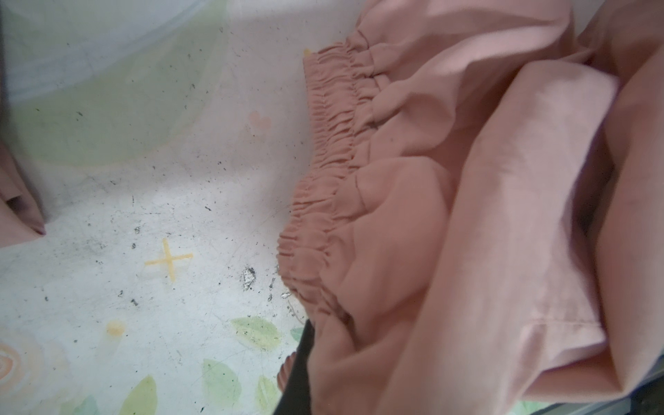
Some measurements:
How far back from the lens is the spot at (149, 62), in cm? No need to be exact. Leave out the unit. 16
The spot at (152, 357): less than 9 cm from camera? No.
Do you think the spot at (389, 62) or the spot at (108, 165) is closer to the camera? spot at (389, 62)
